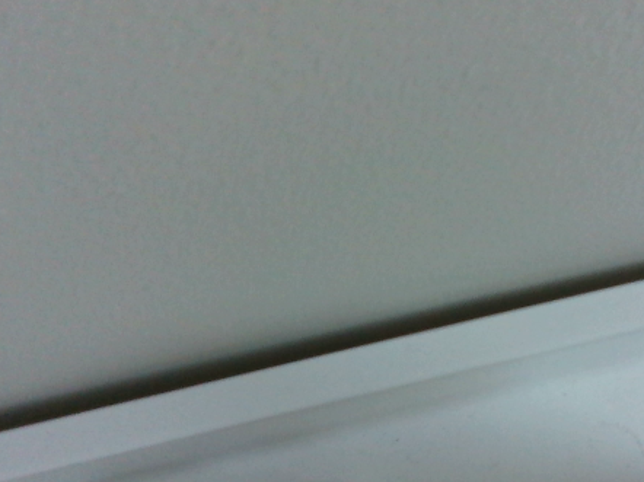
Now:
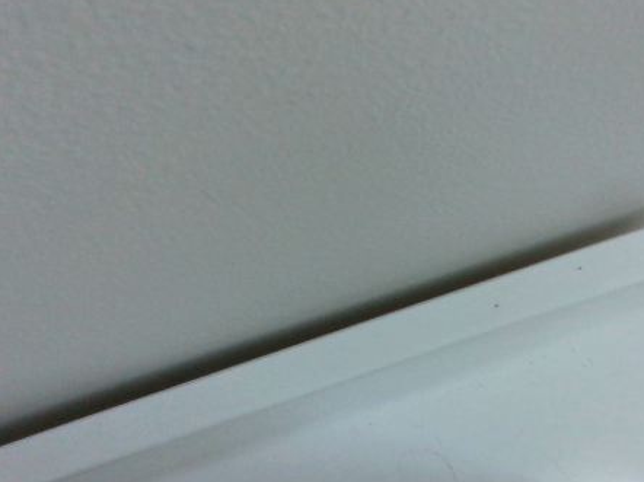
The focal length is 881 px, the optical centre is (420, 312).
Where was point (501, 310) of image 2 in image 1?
out of view
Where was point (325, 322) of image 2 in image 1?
[549, 291]
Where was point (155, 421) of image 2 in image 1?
[392, 366]
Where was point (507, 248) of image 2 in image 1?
out of view
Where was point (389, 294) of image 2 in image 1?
[619, 270]
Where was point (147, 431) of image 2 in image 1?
[383, 375]
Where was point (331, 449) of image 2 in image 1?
[525, 416]
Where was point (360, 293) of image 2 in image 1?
[602, 264]
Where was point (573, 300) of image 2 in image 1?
out of view
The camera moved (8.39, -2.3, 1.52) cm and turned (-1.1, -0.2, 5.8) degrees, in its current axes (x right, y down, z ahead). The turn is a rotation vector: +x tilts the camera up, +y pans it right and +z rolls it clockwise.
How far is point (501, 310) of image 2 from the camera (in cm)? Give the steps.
Same point in image 1: out of view, so can't triangulate
Depth by eye ≈ 30.4 cm
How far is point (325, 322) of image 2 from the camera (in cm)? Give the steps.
Same point in image 1: (549, 291)
Lens distortion: small
Without the rotation = (549, 291) rotated by (1.1, 0.2, -5.8) degrees = (549, 261)
Disparity in x = 549 - 325 = 224 px
Pixels from centre = 549 - 420 = 129 px
Depth = (focal length * move right - pixels from centre * move ahead) / disparity = (881 * 8.39 - 129 * 1.52) / 224 = (7391.59 - 196.08) / 224 = 7195.51 / 224 = 32.1 cm
